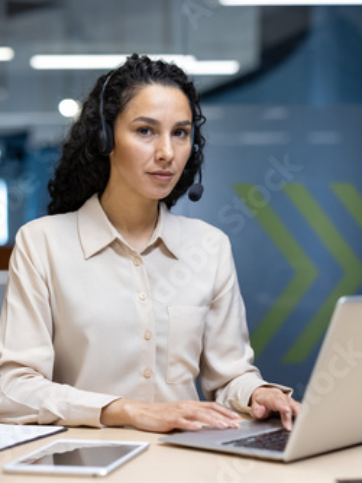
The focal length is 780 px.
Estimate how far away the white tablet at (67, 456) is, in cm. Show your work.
Edge pixels: (3, 470), (148, 444)
True size ≈ 22.6 cm
Size in the image = √((148 − 3)² + (470 − 444)²) = 147 px
Depth = focal length × true size / size in the image = 780 × 22.6 / 147 = 119.9 cm
